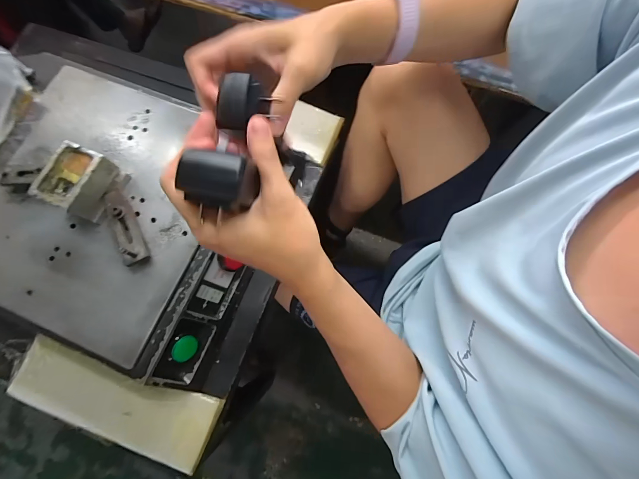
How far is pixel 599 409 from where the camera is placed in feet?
0.470

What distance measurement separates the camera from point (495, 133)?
0.814m

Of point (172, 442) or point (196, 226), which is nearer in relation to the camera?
point (196, 226)

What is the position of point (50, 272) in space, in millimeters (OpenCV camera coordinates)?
(-352, 43, 397)

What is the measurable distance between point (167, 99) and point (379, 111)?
33.0 cm

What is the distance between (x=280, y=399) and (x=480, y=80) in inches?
40.07

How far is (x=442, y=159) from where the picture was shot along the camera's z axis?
46.2 cm

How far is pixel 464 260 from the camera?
312 millimetres

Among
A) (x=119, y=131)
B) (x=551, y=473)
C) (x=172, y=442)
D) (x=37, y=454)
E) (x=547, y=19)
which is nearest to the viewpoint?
(x=551, y=473)

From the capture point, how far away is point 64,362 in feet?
1.442

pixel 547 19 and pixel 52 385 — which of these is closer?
pixel 547 19

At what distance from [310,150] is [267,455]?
0.968m

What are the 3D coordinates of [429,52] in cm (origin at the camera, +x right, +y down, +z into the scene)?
(11.7, -19.9, 32.3)

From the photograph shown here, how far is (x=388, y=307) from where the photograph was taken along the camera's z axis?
0.505 metres

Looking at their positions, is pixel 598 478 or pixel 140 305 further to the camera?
pixel 140 305

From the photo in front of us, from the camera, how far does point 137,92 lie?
0.476 meters

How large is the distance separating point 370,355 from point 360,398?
62mm

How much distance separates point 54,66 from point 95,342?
456mm

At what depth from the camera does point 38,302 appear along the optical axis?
1.269ft

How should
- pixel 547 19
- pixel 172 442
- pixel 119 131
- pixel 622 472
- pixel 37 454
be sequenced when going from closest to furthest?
pixel 622 472
pixel 547 19
pixel 172 442
pixel 119 131
pixel 37 454

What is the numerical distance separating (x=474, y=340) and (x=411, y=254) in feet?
0.934

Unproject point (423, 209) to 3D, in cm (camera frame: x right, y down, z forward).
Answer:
(17.2, -5.0, 50.1)

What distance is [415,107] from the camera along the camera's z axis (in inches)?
17.16
